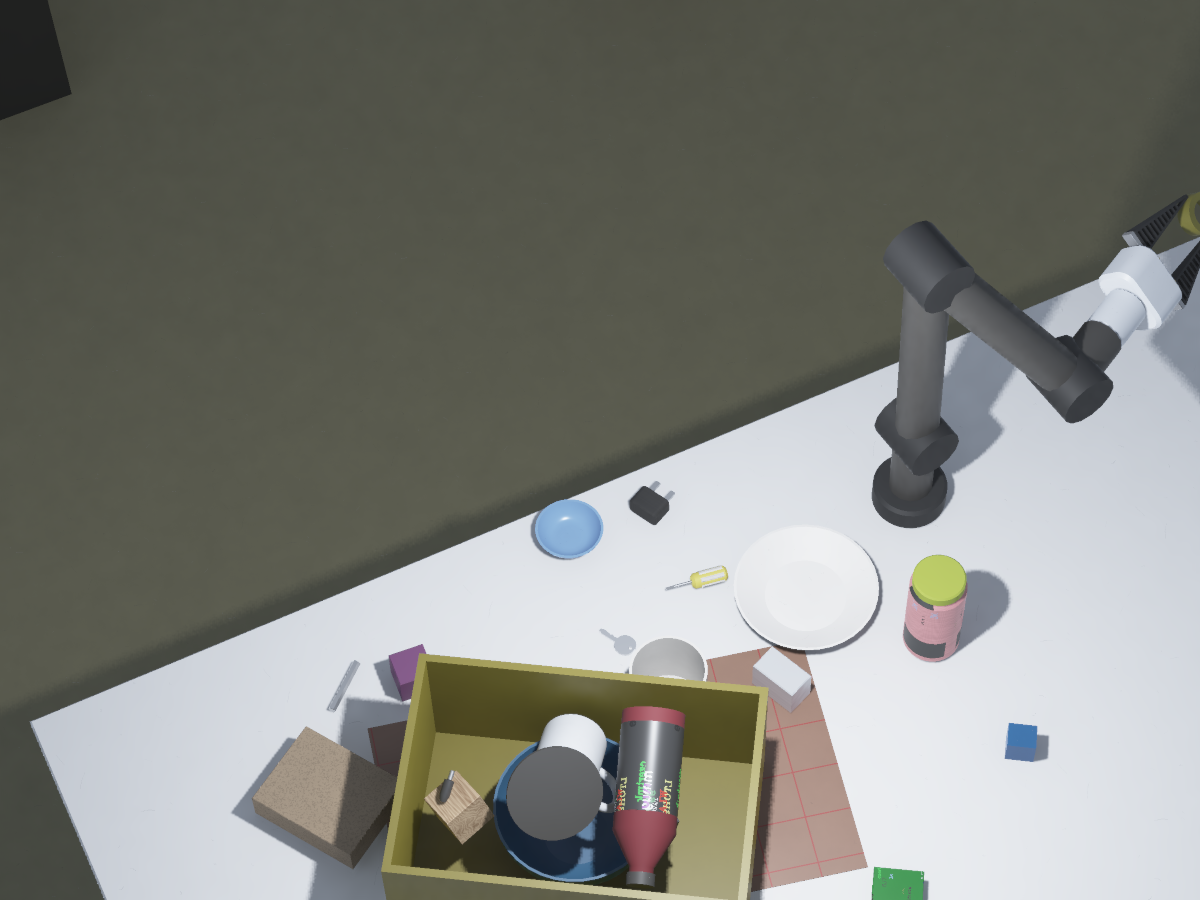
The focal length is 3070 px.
**Estimate the true distance between the key at 621,643 and the bowl at 569,528. I need it in m. Leave out the unit.**
0.17

**How far off is the bowl at 569,528 from whoever took this picture, in m? Leave out the unit.**
3.60

**please estimate depth for the charger at 650,503
I need it in m. Leave out the unit.**
3.60

**The key at 621,643: less than 7 m from camera? Yes or no?**
yes

**Which is nearer to the camera, would you say: the surface at 69,320 or the surface at 967,286?**
surface at 967,286

**I'd like the distance from the camera to the surface at 659,578. I need it in m. Leave out the unit.**
3.57

**Q: distance between the screwdriver at 706,577 and the charger at 650,503, in m? Leave out the unit.**
0.12

**So which is further, the surface at 542,65 or the surface at 761,666?**
surface at 542,65

